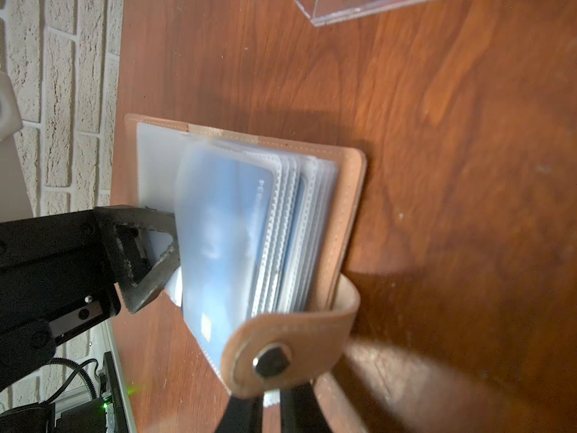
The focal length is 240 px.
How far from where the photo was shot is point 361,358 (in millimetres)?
83

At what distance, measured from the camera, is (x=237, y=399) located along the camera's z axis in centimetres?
6.4

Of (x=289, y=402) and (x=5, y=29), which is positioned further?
(x=5, y=29)

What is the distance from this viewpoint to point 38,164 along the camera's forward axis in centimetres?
43.4

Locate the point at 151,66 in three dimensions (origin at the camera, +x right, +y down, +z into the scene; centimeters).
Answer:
(-16.0, -16.3, 27.0)

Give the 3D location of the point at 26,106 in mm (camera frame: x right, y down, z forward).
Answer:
(-468, -183, 401)

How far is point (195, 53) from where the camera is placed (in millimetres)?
178

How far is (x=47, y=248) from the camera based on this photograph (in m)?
0.13

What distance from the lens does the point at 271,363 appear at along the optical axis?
63 millimetres

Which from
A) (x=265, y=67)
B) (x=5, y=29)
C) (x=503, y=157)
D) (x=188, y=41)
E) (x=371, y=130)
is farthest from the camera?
(x=5, y=29)

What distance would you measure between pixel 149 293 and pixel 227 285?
0.258ft

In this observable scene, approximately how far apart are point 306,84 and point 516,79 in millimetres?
64

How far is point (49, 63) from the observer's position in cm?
40.7

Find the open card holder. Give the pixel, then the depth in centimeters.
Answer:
(350, 210), 8.3 centimeters

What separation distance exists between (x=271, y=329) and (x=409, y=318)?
0.04m

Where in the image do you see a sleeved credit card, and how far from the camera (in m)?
(224, 240), 0.094 m

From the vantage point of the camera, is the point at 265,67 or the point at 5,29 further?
the point at 5,29

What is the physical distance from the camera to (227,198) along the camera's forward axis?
0.299 ft

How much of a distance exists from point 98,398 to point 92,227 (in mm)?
409
